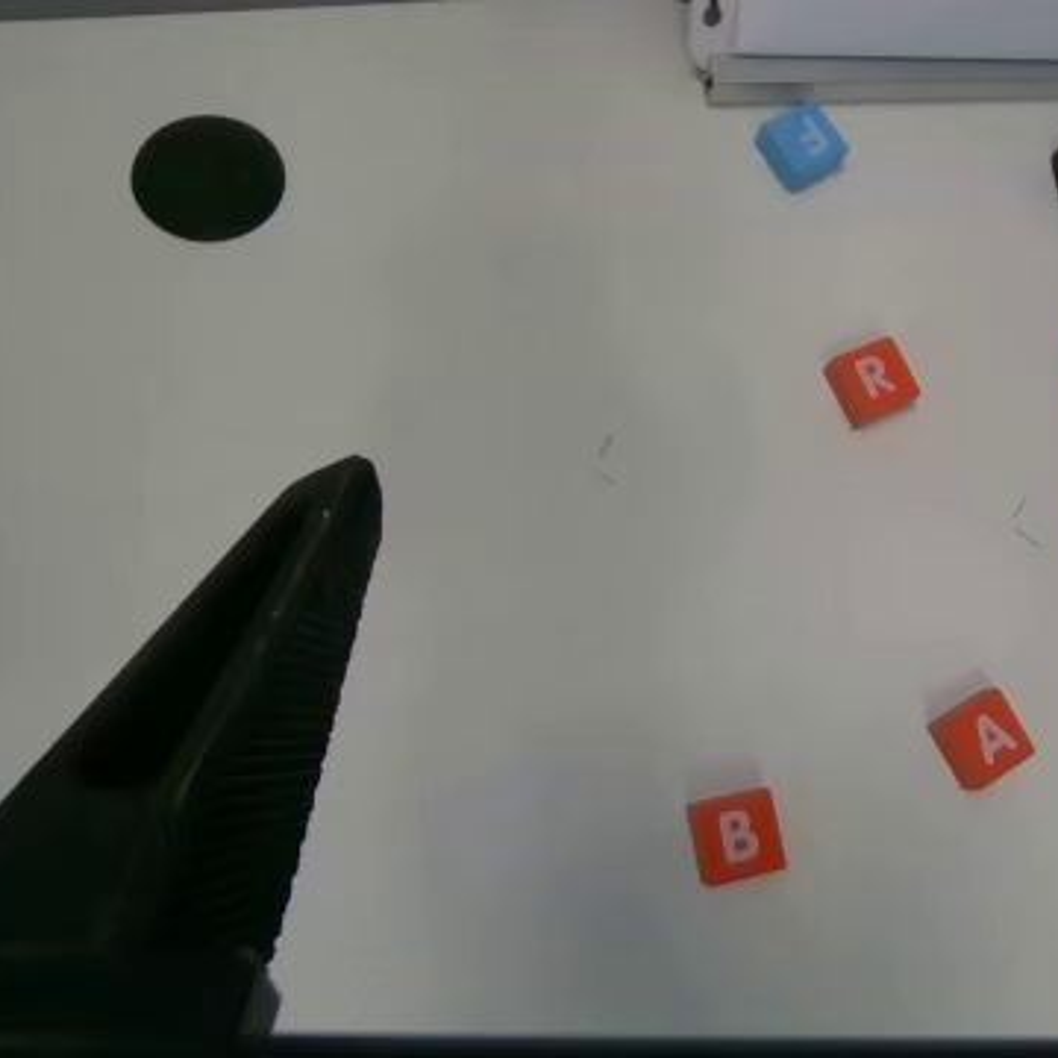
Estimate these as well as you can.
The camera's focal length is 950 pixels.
Am I right that the block at pixel 736,821 is wider than 1cm? (yes/no)
Answer:
yes
Along the viewing direction, how far away is the block at pixel 736,821? Give it in cm. Just the number.
Answer:
34.4
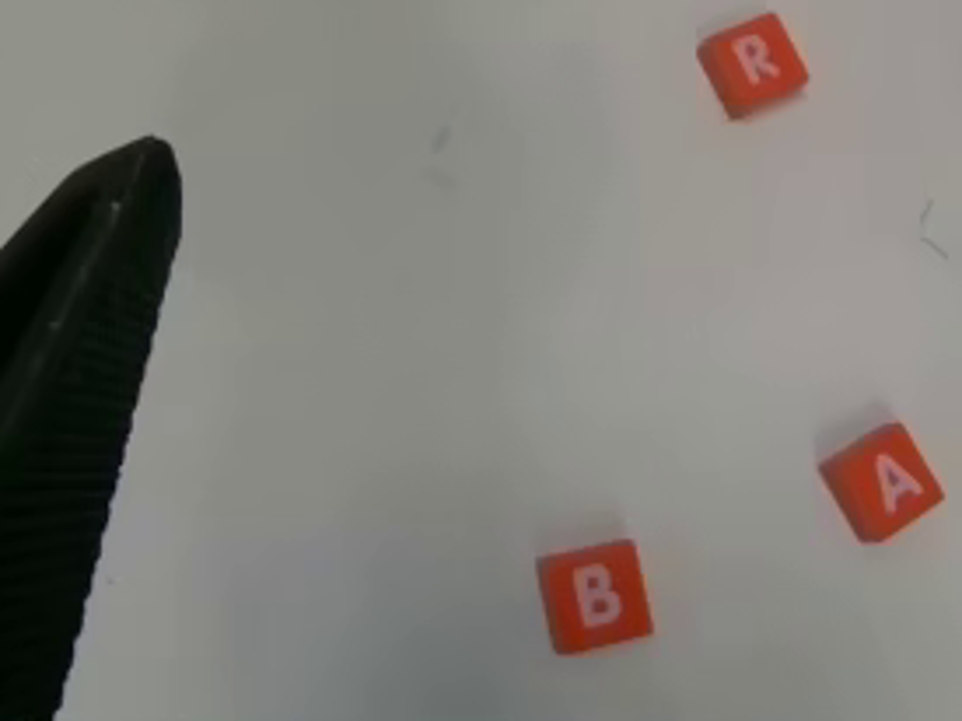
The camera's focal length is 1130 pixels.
Along the viewing direction, how far away is the block at pixel 592,579? Give it in cm. Just the number.
Answer:
35.0
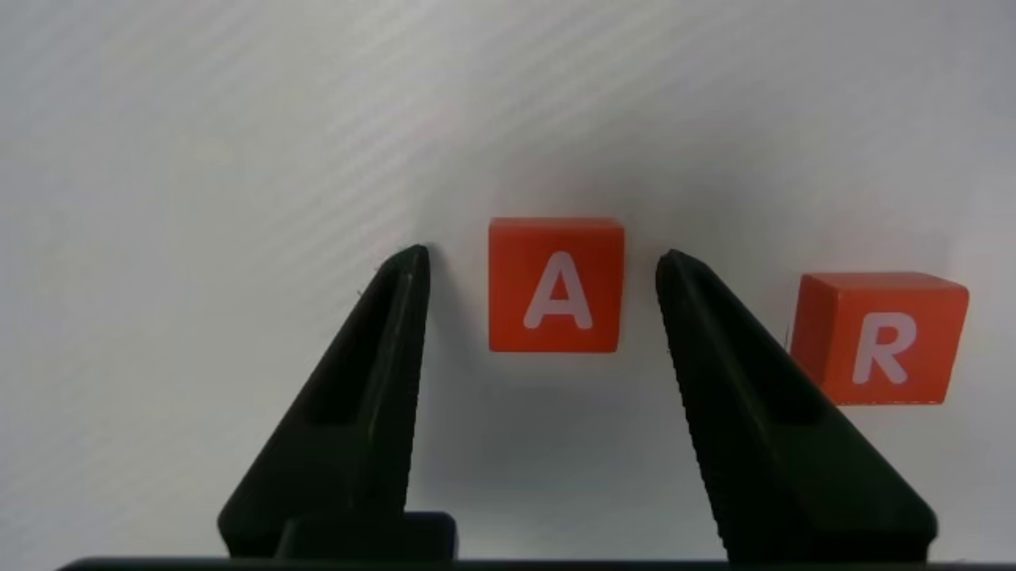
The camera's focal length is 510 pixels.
Along the viewing direction, how far away is the block at pixel 556,256? Give it in cm. Just the number.
Answer:
11.1
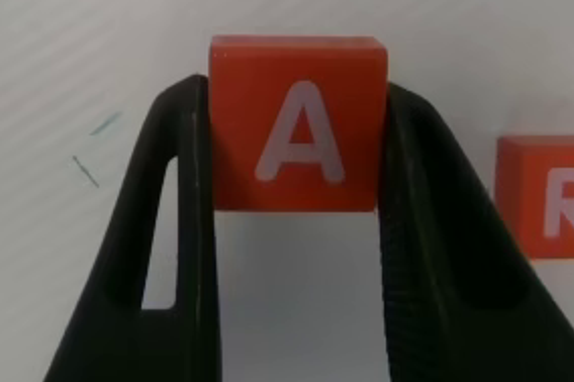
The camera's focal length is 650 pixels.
Along the viewing direction, how far away is the block at pixel 296,87? Give it in cm. Just the number.
Answer:
11.1
